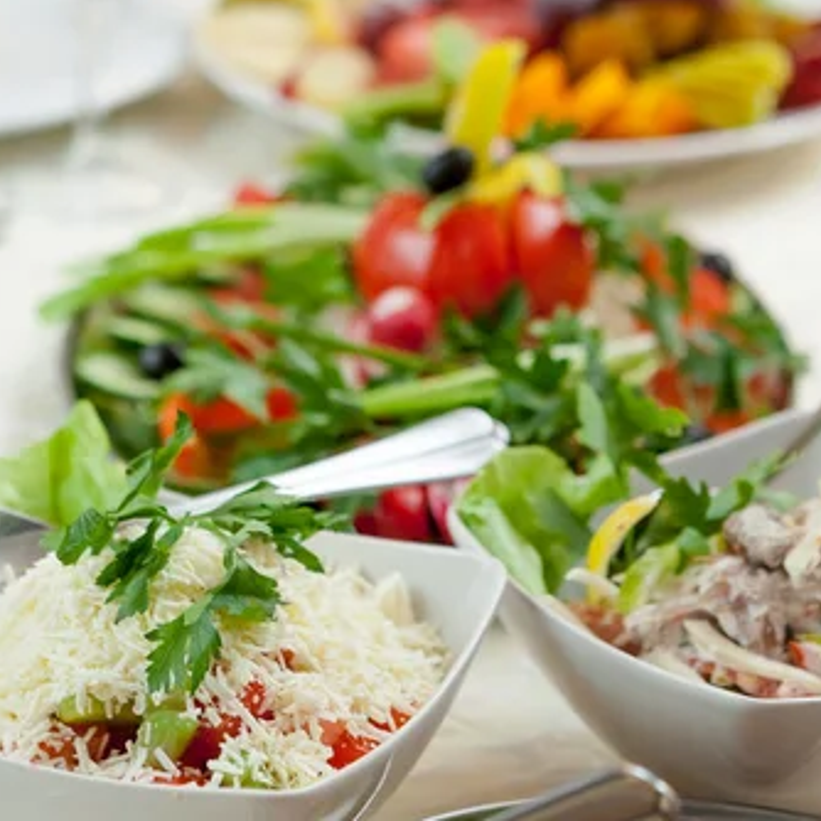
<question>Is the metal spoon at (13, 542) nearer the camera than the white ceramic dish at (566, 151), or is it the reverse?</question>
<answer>Going with the metal spoon.</answer>
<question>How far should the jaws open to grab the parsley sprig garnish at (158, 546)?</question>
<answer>It's about 7.1 cm across.</answer>
